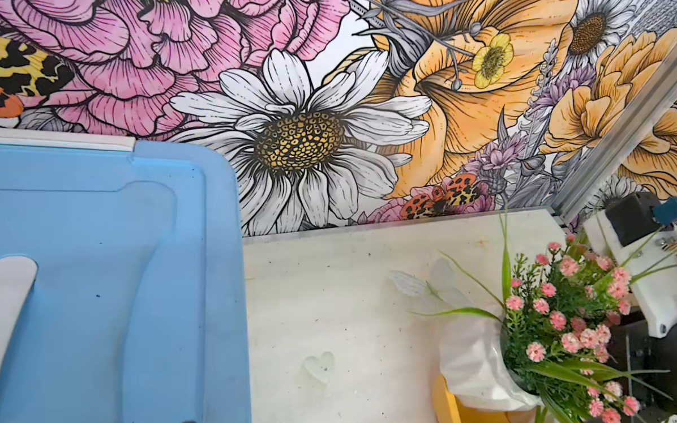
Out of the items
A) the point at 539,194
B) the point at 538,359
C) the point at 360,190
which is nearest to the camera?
the point at 538,359

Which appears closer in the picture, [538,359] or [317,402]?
[538,359]

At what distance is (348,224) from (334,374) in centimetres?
23.2

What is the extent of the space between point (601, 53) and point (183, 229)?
570 millimetres

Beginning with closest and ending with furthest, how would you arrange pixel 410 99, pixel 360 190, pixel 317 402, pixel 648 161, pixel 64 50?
1. pixel 64 50
2. pixel 317 402
3. pixel 410 99
4. pixel 360 190
5. pixel 648 161

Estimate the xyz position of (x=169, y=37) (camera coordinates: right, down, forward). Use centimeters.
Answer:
(-14.0, -13.8, 35.8)

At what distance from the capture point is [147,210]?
0.290 meters

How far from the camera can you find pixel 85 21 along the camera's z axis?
33.7 cm

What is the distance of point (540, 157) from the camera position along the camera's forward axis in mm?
627

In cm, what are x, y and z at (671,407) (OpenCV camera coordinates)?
(22.0, 12.2, 21.6)

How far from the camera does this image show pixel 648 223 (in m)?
0.241

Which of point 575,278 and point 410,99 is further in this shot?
point 410,99

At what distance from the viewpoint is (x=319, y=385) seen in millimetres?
407

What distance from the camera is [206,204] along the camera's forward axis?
11.84 inches

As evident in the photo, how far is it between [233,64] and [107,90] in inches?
4.28

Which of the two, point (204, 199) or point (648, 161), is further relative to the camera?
point (648, 161)

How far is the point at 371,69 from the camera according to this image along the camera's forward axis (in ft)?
1.402

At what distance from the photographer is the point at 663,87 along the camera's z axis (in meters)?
0.554

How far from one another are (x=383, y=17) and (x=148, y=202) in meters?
0.271

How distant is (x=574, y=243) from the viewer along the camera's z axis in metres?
0.278

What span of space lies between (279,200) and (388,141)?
16.1cm

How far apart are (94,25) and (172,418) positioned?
0.291m

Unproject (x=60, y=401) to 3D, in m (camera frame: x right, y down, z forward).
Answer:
(-0.132, 0.087, 0.203)
